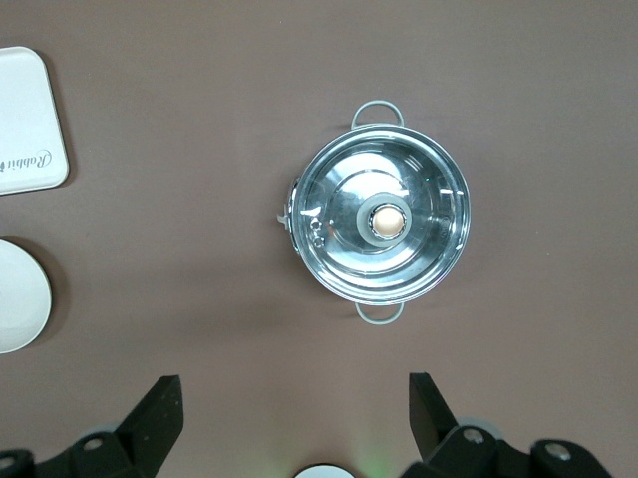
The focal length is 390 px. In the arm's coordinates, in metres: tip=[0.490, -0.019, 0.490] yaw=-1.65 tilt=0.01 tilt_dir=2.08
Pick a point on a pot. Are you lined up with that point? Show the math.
Pot: at (375, 218)
Spot straight below the gripper: (314, 245)
Offset right in the picture ≈ 0.083 m
Offset up in the picture ≈ 0.045 m
Picture right, in the arm's axes = (cos(yaw), sin(yaw)) = (cos(-1.65), sin(-1.65)) = (-0.079, -0.997)
Picture up, in the arm's axes = (-sin(yaw), cos(yaw)) = (0.997, -0.079)
Move = offset right · picture right + offset up · picture up = 0.083 · (-0.079, -0.997) + 0.045 · (0.997, -0.079) = (0.038, -0.086) m
Target = tip + move = (0.490, -0.019) + (0.038, -0.086) = (0.528, -0.105) m
Distance to move = √(0.038² + (-0.086)²) = 0.094 m
Lined up (within 0.02 m)? 0.094 ≥ 0.02, so no
